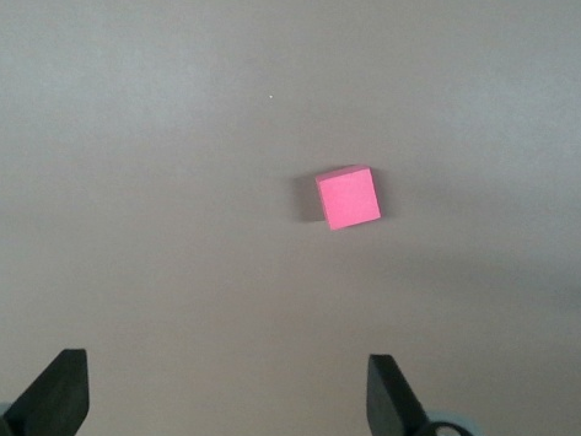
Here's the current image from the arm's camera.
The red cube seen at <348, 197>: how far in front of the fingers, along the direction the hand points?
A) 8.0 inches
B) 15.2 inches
B
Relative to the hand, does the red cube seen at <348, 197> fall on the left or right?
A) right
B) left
A
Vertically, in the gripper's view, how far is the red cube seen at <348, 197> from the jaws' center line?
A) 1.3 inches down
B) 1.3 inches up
B
